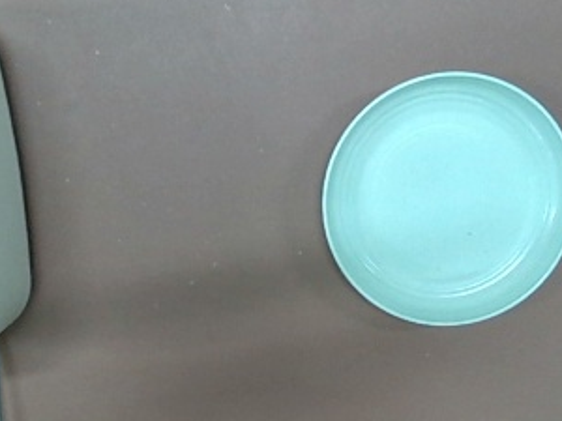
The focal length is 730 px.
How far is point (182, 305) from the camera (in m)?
0.597
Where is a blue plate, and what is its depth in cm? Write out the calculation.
Position in the image: (450, 189)
Opposite edges: (449, 73), (449, 324)
Size in the image = 324 - 73 = 251 px
Actual size ~ 19.9 cm
Distance from the camera = focal length * actual size / size in the image = 730 * 19.9 / 251 = 57.9 cm
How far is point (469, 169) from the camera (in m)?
0.576
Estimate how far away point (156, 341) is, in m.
0.602
